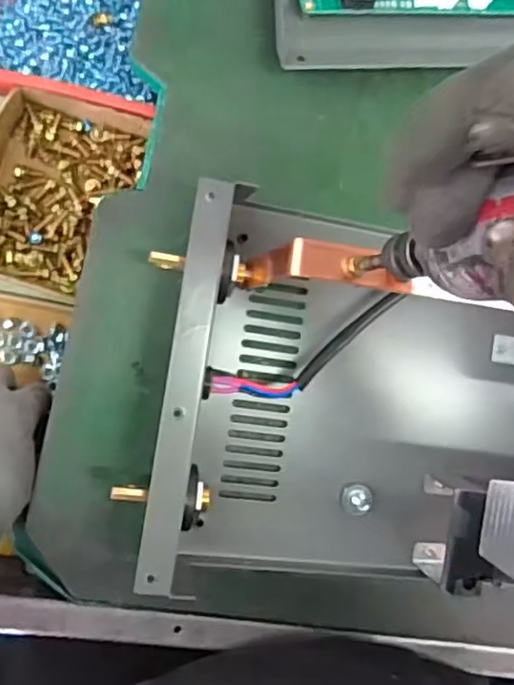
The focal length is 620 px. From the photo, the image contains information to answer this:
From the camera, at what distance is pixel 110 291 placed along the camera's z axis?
1.299 ft

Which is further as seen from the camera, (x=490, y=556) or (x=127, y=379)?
(x=127, y=379)

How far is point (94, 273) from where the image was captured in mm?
395

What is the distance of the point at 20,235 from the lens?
450 millimetres

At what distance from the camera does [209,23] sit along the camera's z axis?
39.8 centimetres

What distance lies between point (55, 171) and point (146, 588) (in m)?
0.30

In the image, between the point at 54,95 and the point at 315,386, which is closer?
the point at 54,95

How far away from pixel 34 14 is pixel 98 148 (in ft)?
0.35

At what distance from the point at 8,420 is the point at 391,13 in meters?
0.35

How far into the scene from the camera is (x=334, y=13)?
14.91 inches

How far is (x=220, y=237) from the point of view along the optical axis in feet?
1.12

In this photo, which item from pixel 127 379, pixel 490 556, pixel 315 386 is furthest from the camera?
pixel 315 386

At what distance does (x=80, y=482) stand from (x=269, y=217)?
0.21m

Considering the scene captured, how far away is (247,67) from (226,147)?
5.6cm

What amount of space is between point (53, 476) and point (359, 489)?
0.658 ft

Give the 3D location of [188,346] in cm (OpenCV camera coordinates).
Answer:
(-3.8, 0.2, 34.1)

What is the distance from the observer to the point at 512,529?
35.0 centimetres

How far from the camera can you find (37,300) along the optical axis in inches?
18.21

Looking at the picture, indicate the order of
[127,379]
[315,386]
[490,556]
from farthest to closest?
1. [315,386]
2. [127,379]
3. [490,556]

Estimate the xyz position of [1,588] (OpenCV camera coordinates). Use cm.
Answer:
(-17.3, 16.6, 43.0)

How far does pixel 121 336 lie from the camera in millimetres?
400

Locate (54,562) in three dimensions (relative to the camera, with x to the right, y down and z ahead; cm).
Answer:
(-12.8, 13.9, 40.0)

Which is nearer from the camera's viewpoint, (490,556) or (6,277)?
(490,556)
